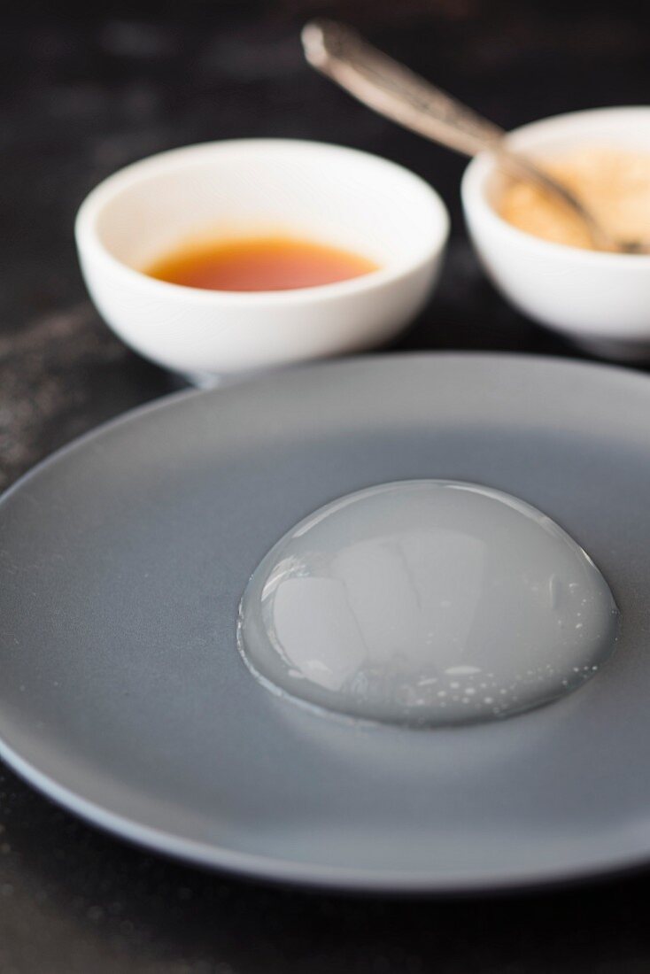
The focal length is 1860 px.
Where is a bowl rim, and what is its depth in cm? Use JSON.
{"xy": [252, 298], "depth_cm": 44.3}
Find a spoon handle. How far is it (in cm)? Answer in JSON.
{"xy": [428, 111], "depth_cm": 52.1}
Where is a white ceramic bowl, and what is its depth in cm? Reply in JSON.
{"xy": [260, 206], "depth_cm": 51.1}
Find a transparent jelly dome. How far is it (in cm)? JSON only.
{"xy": [425, 606], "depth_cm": 37.4}
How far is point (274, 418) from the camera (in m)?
0.44
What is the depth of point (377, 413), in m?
0.44
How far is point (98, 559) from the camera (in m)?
0.40
